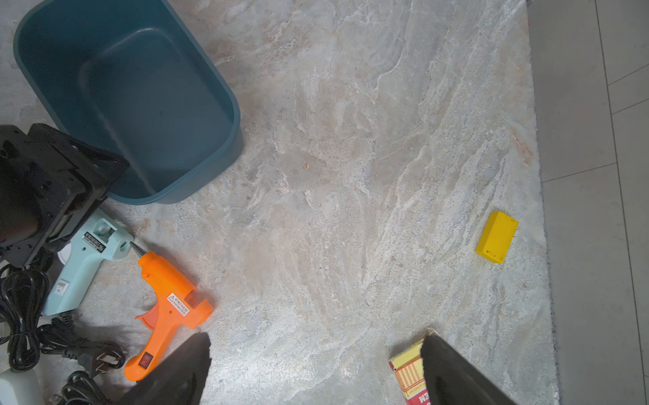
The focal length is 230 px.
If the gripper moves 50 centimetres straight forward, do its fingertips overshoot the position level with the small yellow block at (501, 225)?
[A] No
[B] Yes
B
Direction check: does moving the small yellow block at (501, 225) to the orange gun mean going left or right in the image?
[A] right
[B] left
B
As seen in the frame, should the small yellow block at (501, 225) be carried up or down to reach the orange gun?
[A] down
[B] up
A
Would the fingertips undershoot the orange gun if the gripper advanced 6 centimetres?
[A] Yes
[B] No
A
